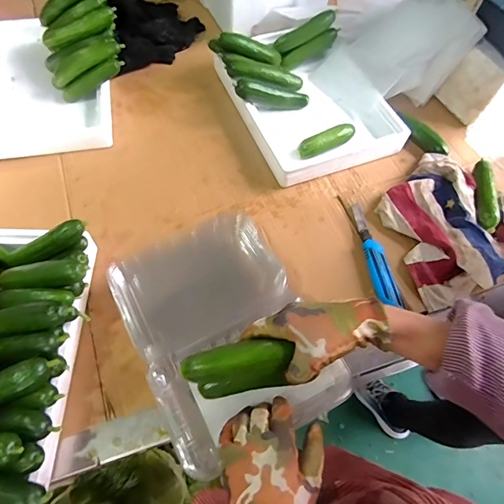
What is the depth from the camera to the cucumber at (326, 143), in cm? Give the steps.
Edges: (297, 153), (354, 128)
Actual size across the line of sight ≈ 11.4 cm
Size in the image = √((354 - 297)² + (153 - 128)²) = 62 px
Focal length ≈ 390 px
Depth = focal length × actual size / size in the image = 390 × 11.4 / 62 = 71.7 cm
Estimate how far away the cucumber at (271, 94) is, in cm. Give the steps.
Edges: (234, 86), (305, 106)
Actual size across the line of sight ≈ 14.1 cm
Size in the image = √((305 - 234)² + (106 - 86)²) = 74 px
Depth = focal length × actual size / size in the image = 390 × 14.1 / 74 = 74.3 cm
